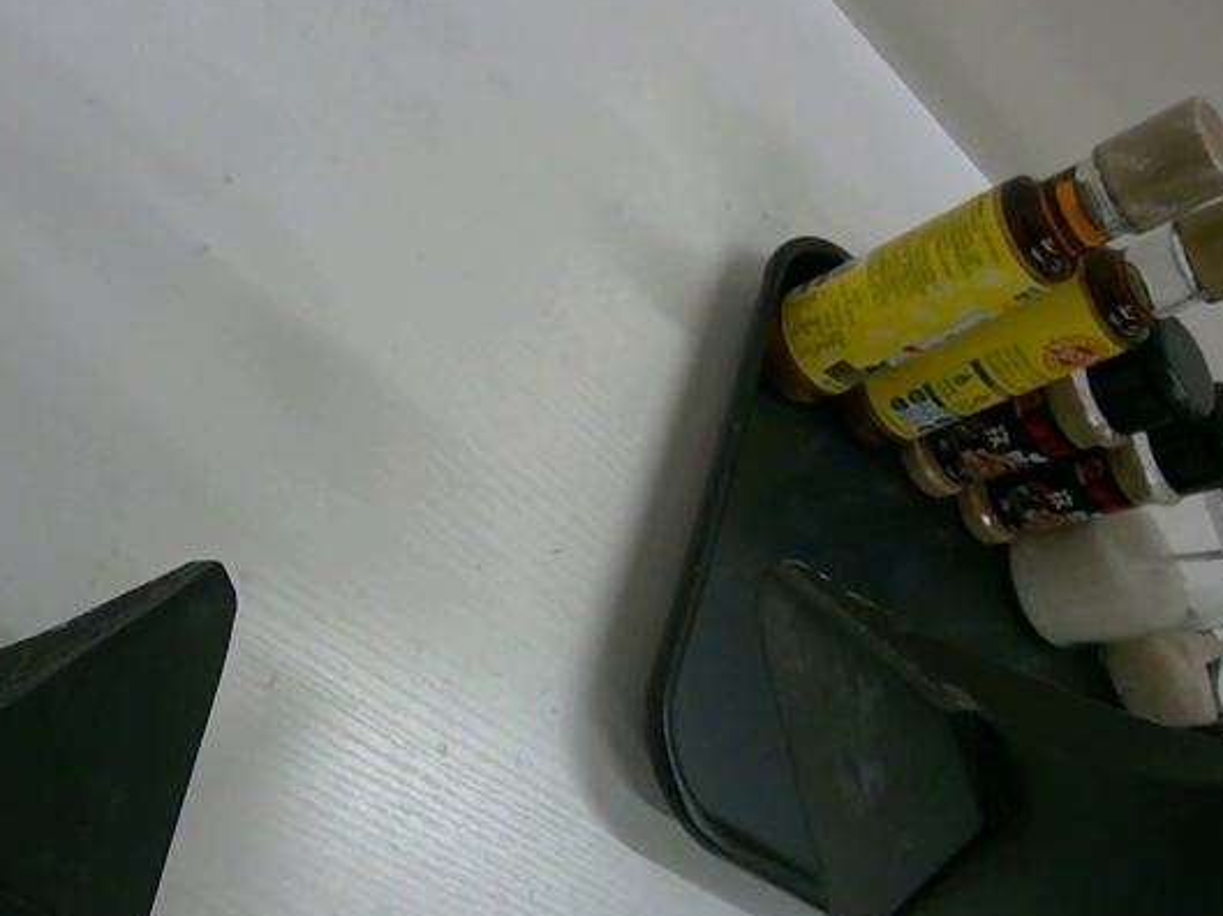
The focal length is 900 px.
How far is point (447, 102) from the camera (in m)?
0.300
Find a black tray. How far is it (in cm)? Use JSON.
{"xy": [796, 491], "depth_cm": 34.1}
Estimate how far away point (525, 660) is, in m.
0.256
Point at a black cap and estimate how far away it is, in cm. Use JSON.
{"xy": [1150, 387], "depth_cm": 30.9}
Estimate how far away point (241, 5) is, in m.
0.266
